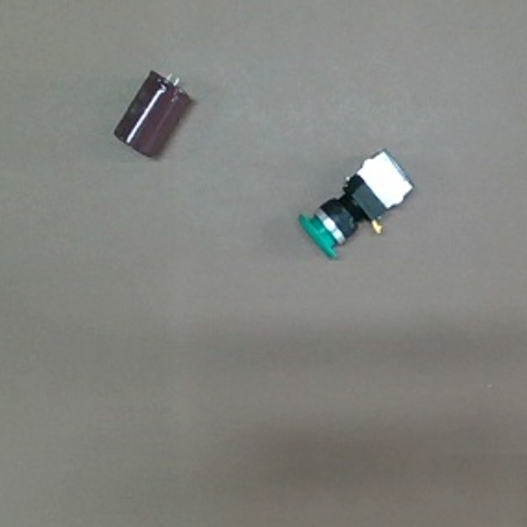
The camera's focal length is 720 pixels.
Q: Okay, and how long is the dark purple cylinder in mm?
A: 56 millimetres
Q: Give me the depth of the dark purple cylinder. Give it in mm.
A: 480 millimetres
